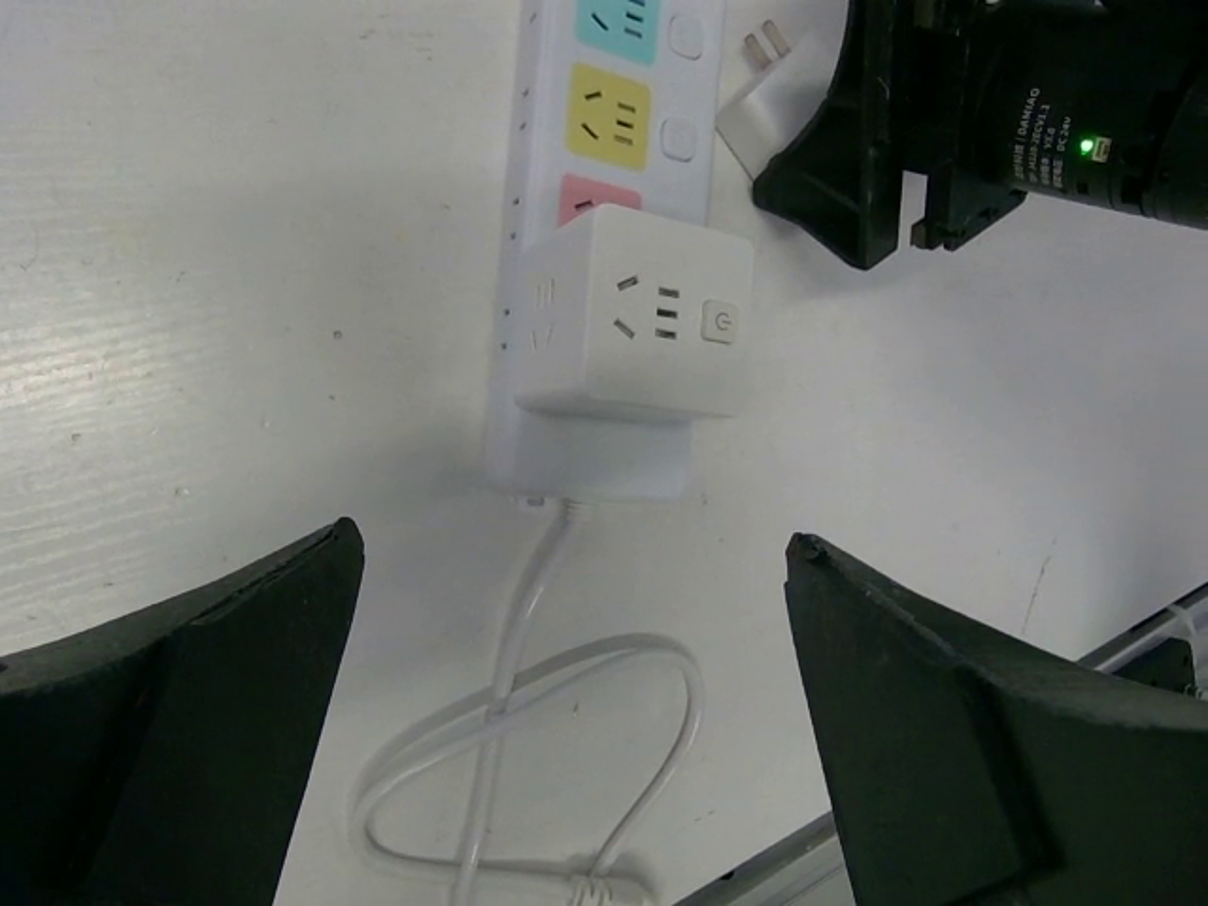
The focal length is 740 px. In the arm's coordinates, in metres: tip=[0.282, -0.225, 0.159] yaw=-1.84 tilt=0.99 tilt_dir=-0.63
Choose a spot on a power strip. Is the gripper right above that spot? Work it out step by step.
Power strip: at (614, 114)
Where the gripper would land: (407, 508)
Error right in the image ~ 0.067 m
Error up in the image ~ 0.150 m
Image right, in the arm's axes = (cos(yaw), sin(yaw)) = (cos(-1.84), sin(-1.84)) = (-0.266, -0.964)
Image up, in the arm's axes = (-sin(yaw), cos(yaw)) = (0.964, -0.266)
Move = error right * image right + error up * image up = 0.067 * (-0.266, -0.964) + 0.150 * (0.964, -0.266) = (0.127, -0.104) m
New position = tip + move = (0.282, -0.225) + (0.127, -0.104) = (0.409, -0.329) m
Length of the move = sqrt(0.127**2 + (-0.104)**2) = 0.164 m
Lined up (within 0.02 m)? 0.164 >= 0.02, so no
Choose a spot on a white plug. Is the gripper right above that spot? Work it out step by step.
White plug: at (631, 321)
Where the gripper would land: (407, 508)
Error right in the image ~ 0.045 m
Error up in the image ~ 0.060 m
Image right, in the arm's axes = (cos(yaw), sin(yaw)) = (cos(-1.84), sin(-1.84)) = (-0.266, -0.964)
Image up, in the arm's axes = (-sin(yaw), cos(yaw)) = (0.964, -0.266)
Move = error right * image right + error up * image up = 0.045 * (-0.266, -0.964) + 0.060 * (0.964, -0.266) = (0.046, -0.059) m
New position = tip + move = (0.282, -0.225) + (0.046, -0.059) = (0.328, -0.284) m
Length of the move = sqrt(0.046**2 + (-0.059)**2) = 0.075 m
Lined up (within 0.02 m)? 0.075 >= 0.02, so no
